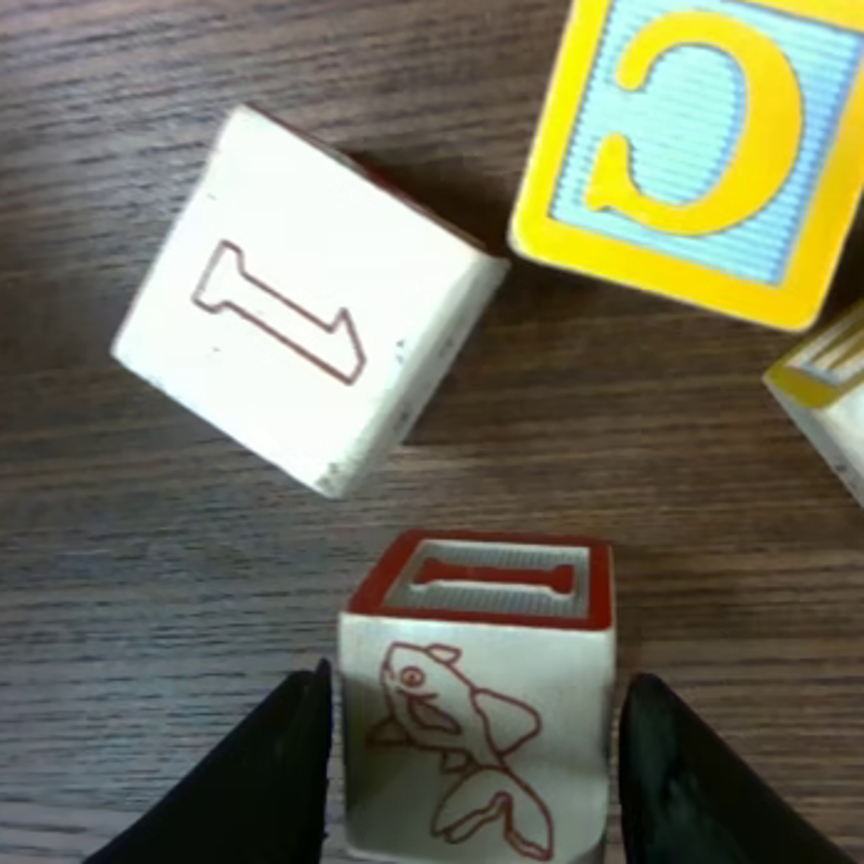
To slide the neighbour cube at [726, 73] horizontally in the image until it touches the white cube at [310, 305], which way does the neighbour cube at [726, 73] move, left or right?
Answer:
left
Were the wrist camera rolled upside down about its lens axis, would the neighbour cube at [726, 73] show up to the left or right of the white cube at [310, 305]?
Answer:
left
